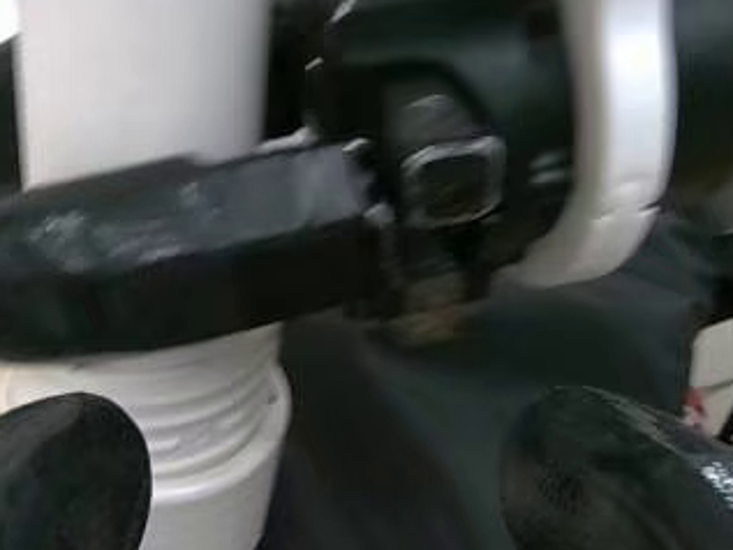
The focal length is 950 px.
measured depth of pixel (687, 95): 15.1 centimeters
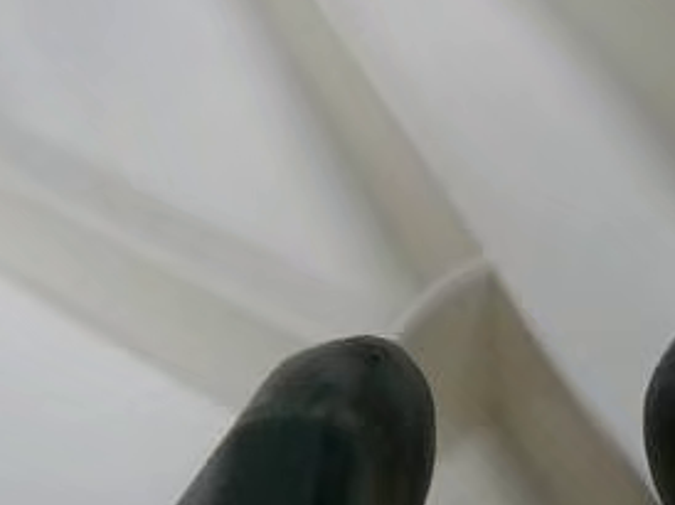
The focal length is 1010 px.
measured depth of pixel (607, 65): 16.5 centimeters
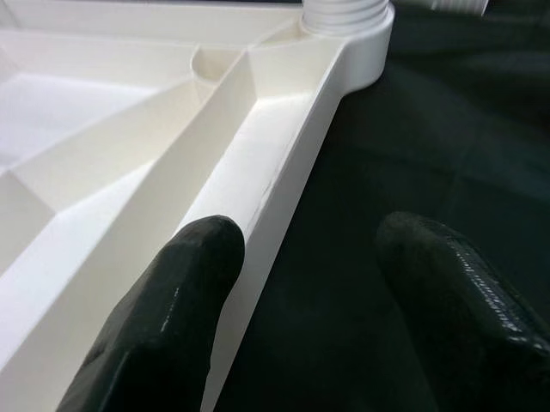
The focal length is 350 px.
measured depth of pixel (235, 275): 9.3 centimeters
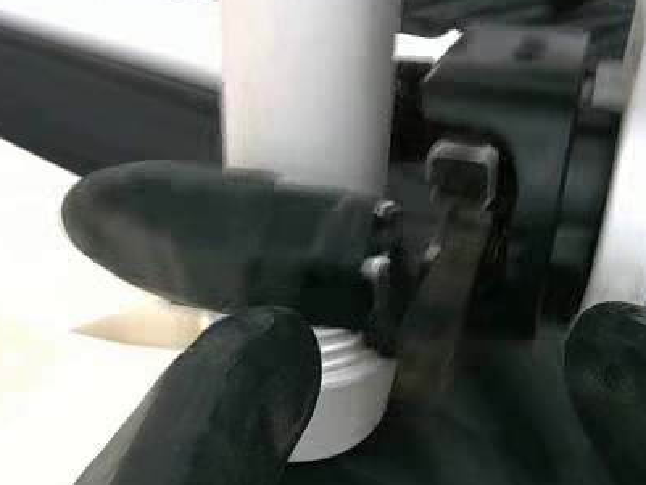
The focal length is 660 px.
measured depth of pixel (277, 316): 9.1 centimeters
